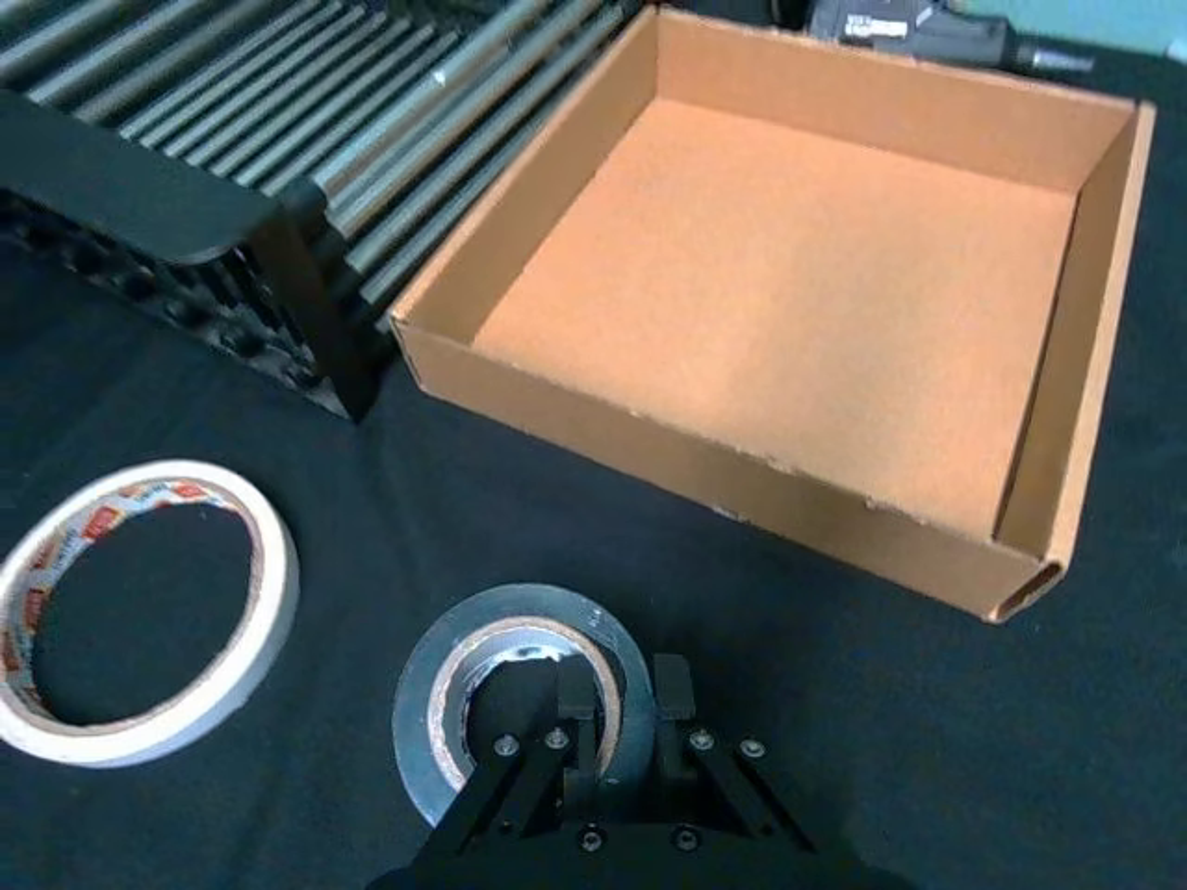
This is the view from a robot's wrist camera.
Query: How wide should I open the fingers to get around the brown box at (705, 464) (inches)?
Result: Around 8.1in
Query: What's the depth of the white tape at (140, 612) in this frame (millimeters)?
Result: Around 224mm
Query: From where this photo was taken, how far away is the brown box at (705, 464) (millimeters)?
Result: Around 210mm
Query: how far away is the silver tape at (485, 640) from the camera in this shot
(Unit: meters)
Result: Around 0.187m
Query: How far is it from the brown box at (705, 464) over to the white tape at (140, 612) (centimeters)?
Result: Around 17.9cm
